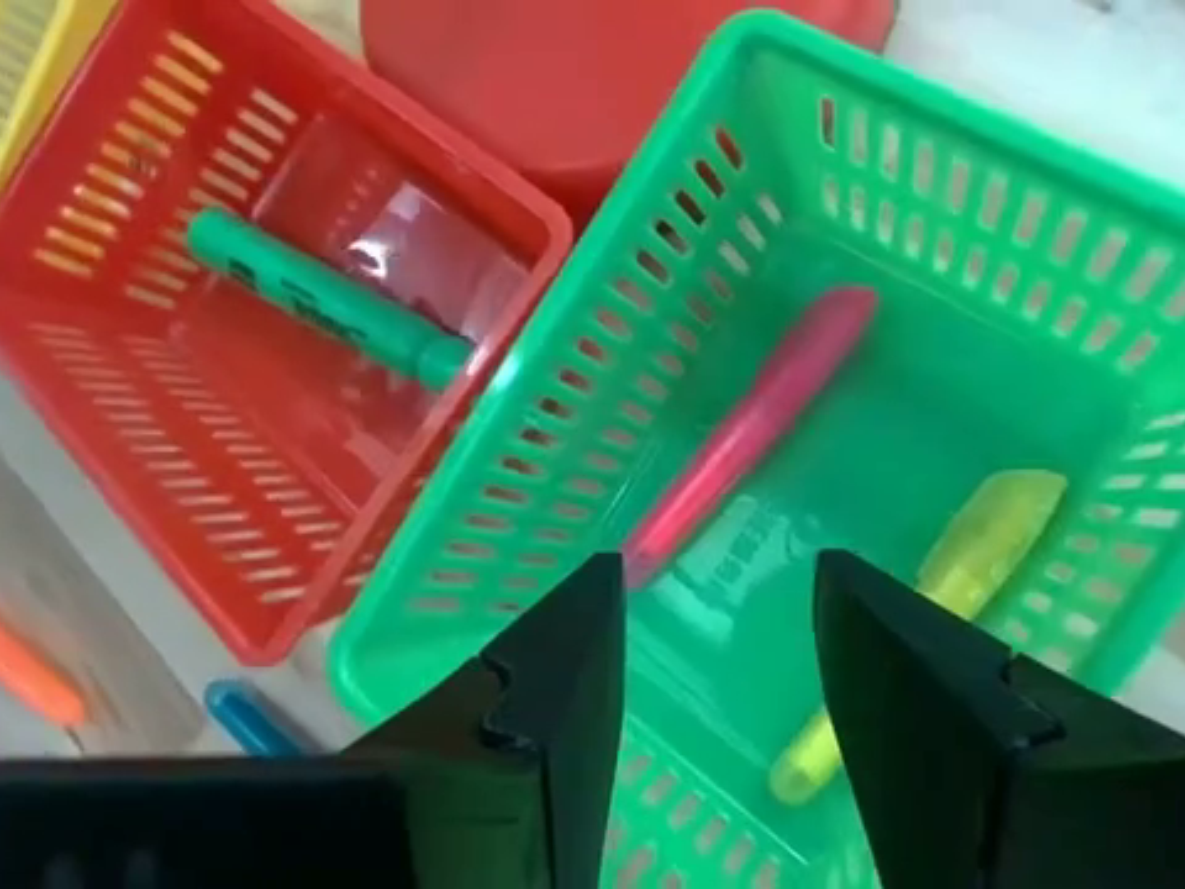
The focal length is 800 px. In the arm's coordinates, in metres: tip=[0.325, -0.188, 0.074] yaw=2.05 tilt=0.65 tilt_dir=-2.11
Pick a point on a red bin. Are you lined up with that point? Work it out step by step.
Red bin: at (82, 235)
Going straight down, the gripper lands at: (827, 583)
Gap right in the image ≈ -0.199 m
Gap up in the image ≈ 0.097 m
Image right, in the arm's axes = (cos(yaw), sin(yaw)) = (cos(2.05), sin(2.05)) = (-0.461, 0.887)
Image up, in the arm's axes = (-sin(yaw), cos(yaw)) = (-0.887, -0.461)
Move = gap right × image right + gap up × image up = -0.199 × (-0.461, 0.887) + 0.097 × (-0.887, -0.461) = (0.006, -0.221) m
New position = tip + move = (0.325, -0.188) + (0.006, -0.221) = (0.331, -0.409) m
Length of the move = √(0.006² + (-0.221)²) = 0.221 m
Lined up (within 0.02 m)? 0.221 ≥ 0.02, so no
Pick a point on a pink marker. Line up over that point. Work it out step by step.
Pink marker: at (749, 433)
Going straight down, the gripper lands at: (827, 583)
Gap right in the image ≈ -0.014 m
Gap up in the image ≈ 0.033 m
Image right, in the arm's axes = (cos(yaw), sin(yaw)) = (cos(2.05), sin(2.05)) = (-0.461, 0.887)
Image up, in the arm's axes = (-sin(yaw), cos(yaw)) = (-0.887, -0.461)
Move = gap right × image right + gap up × image up = -0.014 × (-0.461, 0.887) + 0.033 × (-0.887, -0.461) = (-0.023, -0.028) m
New position = tip + move = (0.325, -0.188) + (-0.023, -0.028) = (0.302, -0.216) m
Length of the move = √((-0.023)² + (-0.028)²) = 0.036 m
Lined up already (within 0.02 m)? 0.036 ≥ 0.02, so no
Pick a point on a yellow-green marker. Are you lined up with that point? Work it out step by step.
Yellow-green marker: at (961, 581)
Going straight down, the gripper lands at: (827, 583)
Gap right in the image ≈ 0.029 m
Gap up in the image ≈ 0.001 m
Image right, in the arm's axes = (cos(yaw), sin(yaw)) = (cos(2.05), sin(2.05)) = (-0.461, 0.887)
Image up, in the arm's axes = (-sin(yaw), cos(yaw)) = (-0.887, -0.461)
Move = gap right × image right + gap up × image up = 0.029 × (-0.461, 0.887) + 0.001 × (-0.887, -0.461) = (-0.014, 0.025) m
New position = tip + move = (0.325, -0.188) + (-0.014, 0.025) = (0.311, -0.163) m
Length of the move = √((-0.014)² + 0.025²) = 0.029 m
Lined up (within 0.02 m)? 0.029 ≥ 0.02, so no
